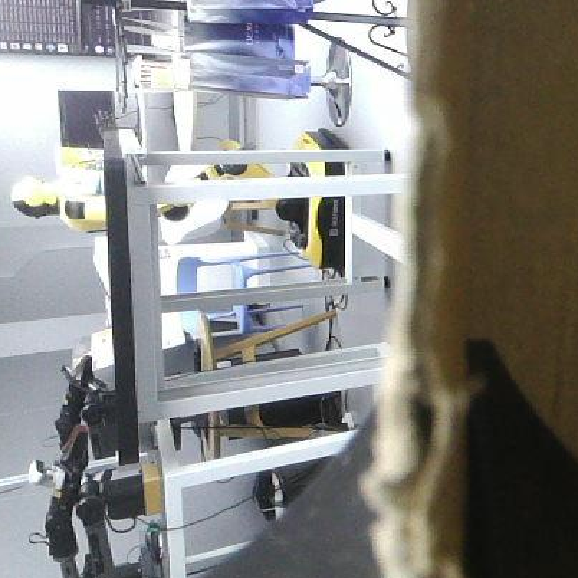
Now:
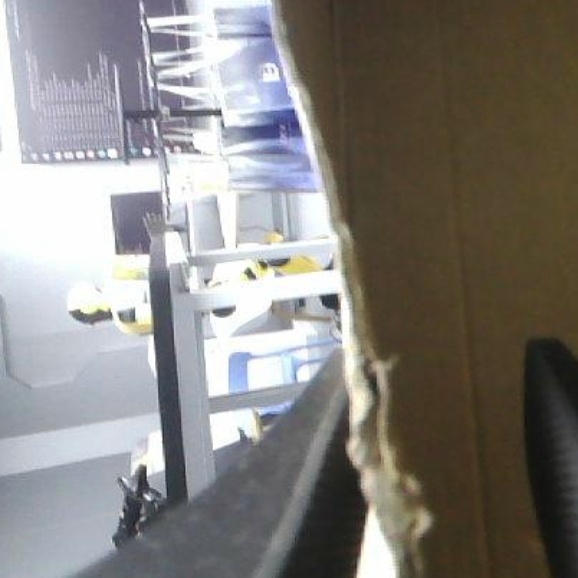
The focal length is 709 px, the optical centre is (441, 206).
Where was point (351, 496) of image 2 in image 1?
on the gripper
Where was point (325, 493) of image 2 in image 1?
on the gripper
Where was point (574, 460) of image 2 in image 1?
on the gripper
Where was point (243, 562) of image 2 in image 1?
on the gripper
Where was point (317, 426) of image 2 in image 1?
on the gripper
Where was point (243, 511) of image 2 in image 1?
on the gripper
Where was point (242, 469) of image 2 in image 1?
on the gripper
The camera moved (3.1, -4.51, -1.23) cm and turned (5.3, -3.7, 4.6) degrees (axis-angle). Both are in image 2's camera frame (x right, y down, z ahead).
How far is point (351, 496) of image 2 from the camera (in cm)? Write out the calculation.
In image 1: it moves with the camera, so can't triangulate
Estimated depth: about 9.4 cm
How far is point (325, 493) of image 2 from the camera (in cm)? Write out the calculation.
In image 1: it moves with the camera, so can't triangulate
Estimated depth: about 7.9 cm
